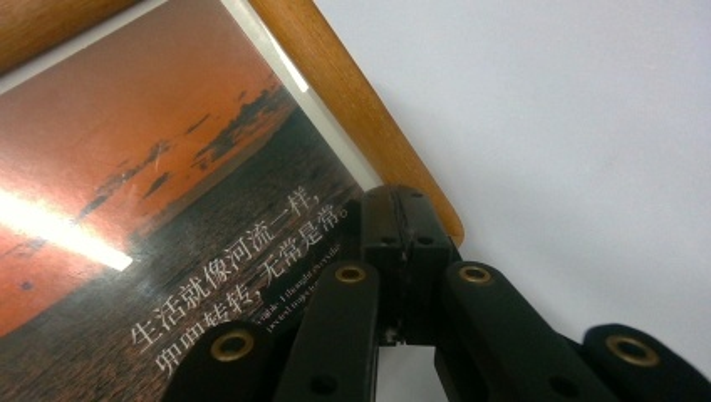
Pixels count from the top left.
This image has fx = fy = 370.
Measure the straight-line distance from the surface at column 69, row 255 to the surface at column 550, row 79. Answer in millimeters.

186 mm.

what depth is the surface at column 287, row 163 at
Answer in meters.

0.094 m.

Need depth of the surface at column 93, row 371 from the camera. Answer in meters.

0.078 m.

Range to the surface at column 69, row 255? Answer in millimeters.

77 mm.

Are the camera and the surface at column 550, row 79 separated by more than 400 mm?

No.

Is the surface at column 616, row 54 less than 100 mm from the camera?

No.

